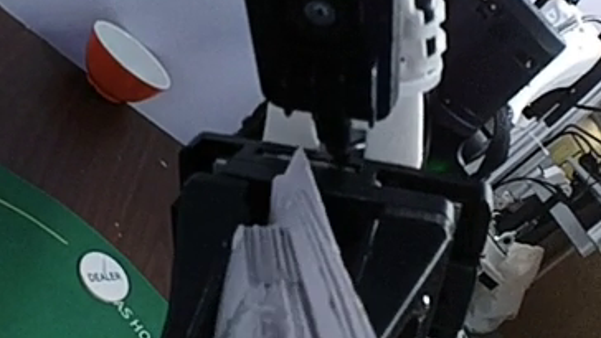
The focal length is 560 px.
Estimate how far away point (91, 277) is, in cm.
42.5
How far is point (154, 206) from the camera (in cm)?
56.6
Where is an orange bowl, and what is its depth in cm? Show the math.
Pixel: (127, 75)
Edges: (90, 38), (149, 97)
Size in pixels = sqrt((149 - 90)^2 + (97 - 38)^2) = 83 px
Actual size ≈ 9.6 cm
Distance = focal length * actual size / size in pixels = 560 * 9.6 / 83 = 64.8 cm
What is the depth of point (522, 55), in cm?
19.4
